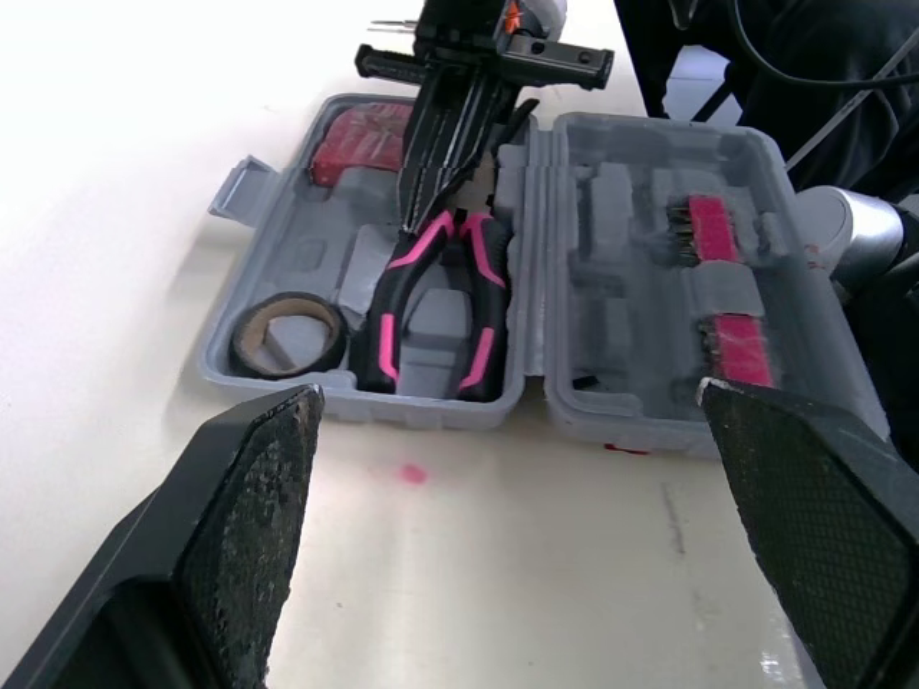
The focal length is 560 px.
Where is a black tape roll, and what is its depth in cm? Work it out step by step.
Location: (285, 305)
Opposite edges: (232, 345), (344, 324)
Size in pixels = √((344 - 232)² + (345 - 324)²) = 114 px
True size ≈ 4.1 cm
Distance from the camera = focal length · true size / size in pixels = 560 · 4.1 / 114 = 20.1 cm
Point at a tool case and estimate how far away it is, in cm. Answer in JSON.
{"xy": [605, 315], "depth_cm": 22.5}
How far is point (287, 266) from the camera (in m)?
0.231
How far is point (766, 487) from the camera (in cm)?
8.2
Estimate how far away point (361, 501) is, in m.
0.181
